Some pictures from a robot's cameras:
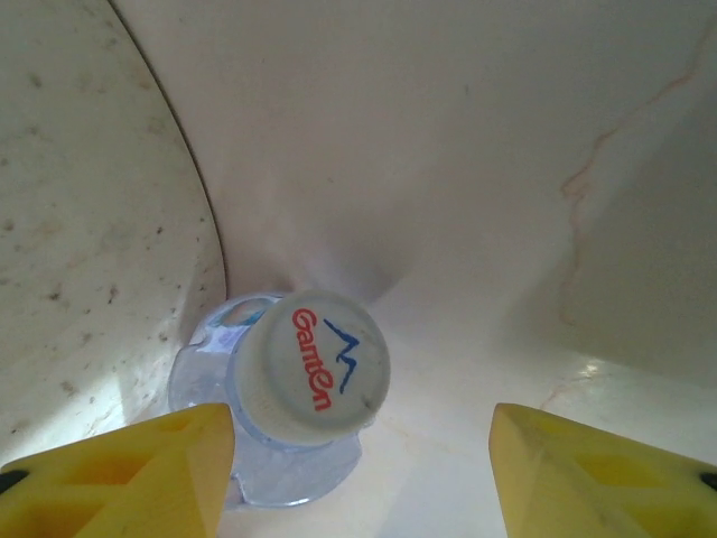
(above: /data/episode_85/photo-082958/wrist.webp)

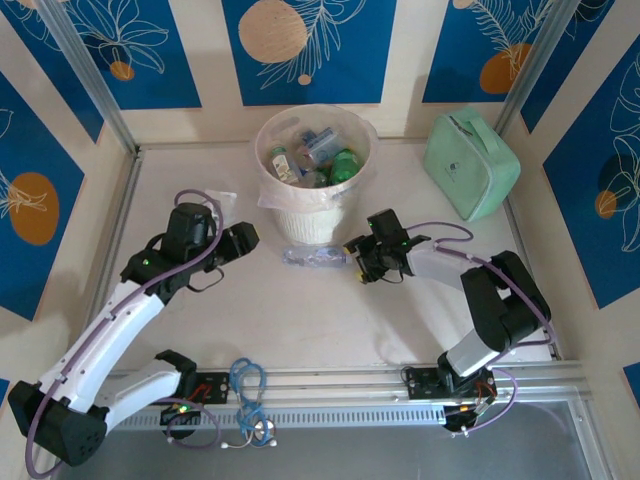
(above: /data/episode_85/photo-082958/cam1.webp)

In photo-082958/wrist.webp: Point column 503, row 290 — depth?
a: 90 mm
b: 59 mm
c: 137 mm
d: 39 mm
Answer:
a
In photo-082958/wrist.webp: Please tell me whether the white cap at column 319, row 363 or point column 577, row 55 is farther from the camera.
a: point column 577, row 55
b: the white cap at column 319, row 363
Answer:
b
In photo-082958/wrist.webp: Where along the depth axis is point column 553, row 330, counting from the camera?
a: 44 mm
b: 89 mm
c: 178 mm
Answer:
b
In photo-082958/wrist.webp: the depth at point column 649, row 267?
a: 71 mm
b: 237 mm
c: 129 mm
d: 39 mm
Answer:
a
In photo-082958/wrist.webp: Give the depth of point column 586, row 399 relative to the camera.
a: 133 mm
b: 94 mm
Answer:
b
